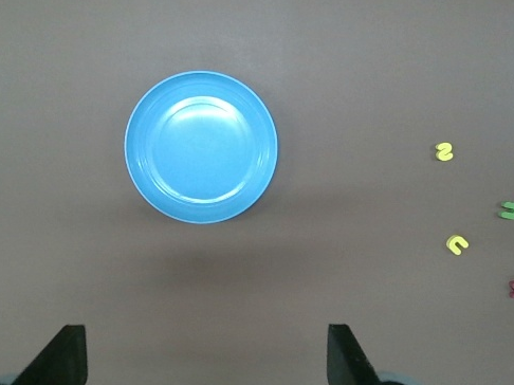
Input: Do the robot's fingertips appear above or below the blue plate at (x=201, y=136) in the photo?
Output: below
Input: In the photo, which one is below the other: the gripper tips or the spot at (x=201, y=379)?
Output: the spot at (x=201, y=379)
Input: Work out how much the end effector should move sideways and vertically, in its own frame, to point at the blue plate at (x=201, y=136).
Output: left 3.3 cm, up 8.3 cm
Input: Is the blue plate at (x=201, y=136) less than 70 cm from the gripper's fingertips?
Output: yes
